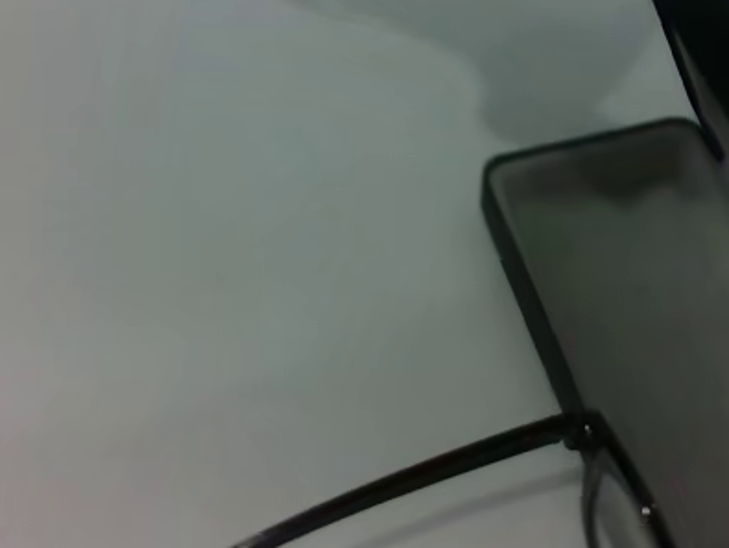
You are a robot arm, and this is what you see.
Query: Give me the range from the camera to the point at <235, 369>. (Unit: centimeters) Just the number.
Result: 28.3
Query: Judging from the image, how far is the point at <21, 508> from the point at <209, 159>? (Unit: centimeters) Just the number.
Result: 10.4
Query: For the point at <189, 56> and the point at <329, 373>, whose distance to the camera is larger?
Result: point at <189, 56>
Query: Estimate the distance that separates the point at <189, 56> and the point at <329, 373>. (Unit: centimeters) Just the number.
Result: 11.3
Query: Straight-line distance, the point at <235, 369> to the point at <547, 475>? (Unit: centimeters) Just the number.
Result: 8.2
